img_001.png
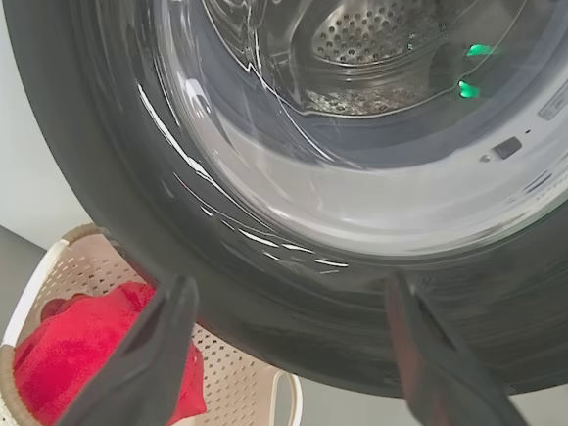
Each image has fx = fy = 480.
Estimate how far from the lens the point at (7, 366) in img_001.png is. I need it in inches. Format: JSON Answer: {"estimate_in": 14.6}
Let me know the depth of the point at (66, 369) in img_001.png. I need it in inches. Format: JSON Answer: {"estimate_in": 15.9}
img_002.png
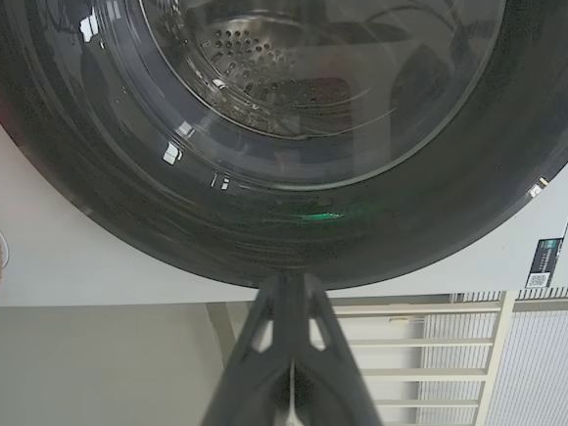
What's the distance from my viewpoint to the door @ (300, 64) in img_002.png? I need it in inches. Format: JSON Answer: {"estimate_in": 16.7}
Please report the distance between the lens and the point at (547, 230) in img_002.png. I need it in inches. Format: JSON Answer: {"estimate_in": 16.8}
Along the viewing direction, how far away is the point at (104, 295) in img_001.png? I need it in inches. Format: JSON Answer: {"estimate_in": 19.1}
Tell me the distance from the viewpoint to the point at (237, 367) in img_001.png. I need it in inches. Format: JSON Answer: {"estimate_in": 24.1}
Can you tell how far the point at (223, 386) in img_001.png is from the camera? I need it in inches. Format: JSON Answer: {"estimate_in": 24.5}
